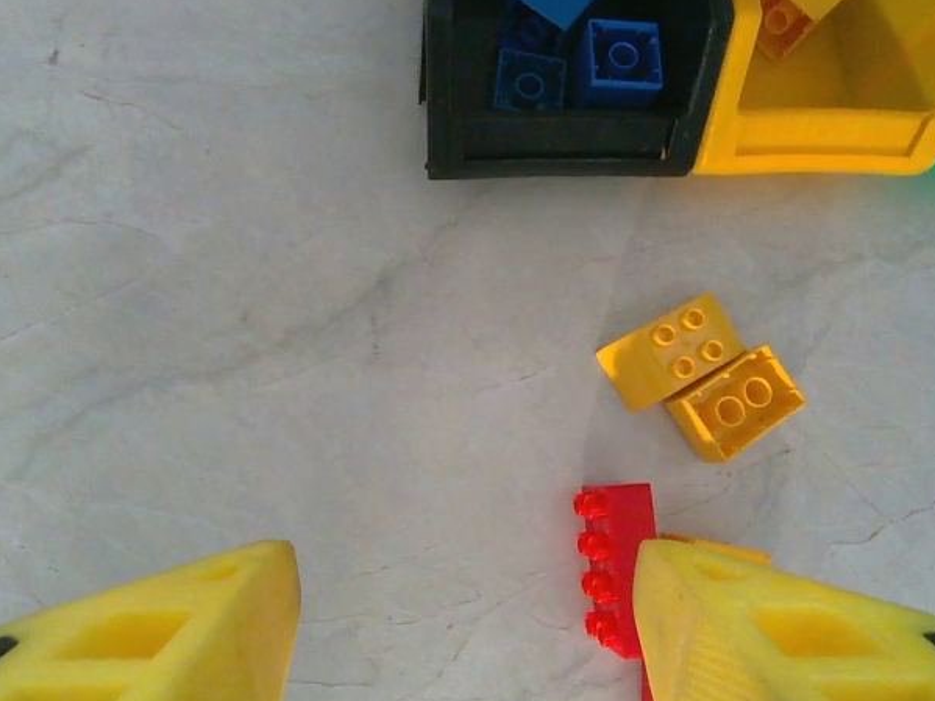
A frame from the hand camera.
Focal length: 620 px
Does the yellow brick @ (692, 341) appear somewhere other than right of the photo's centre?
no
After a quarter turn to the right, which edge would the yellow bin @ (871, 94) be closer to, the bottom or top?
bottom
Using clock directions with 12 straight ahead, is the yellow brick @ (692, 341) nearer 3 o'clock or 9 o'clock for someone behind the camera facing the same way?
3 o'clock
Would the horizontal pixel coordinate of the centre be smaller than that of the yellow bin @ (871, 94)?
yes
